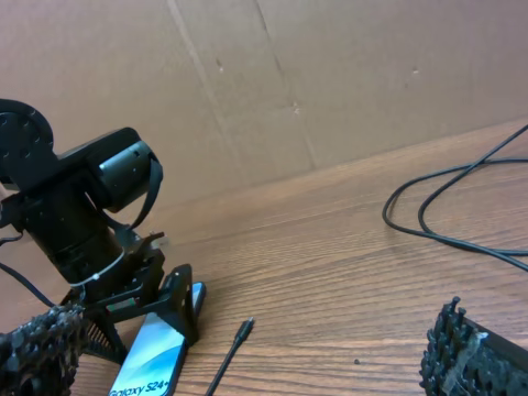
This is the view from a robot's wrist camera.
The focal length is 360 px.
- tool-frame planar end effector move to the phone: left by 11.0 cm / down by 22.9 cm
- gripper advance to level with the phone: 16.8 cm
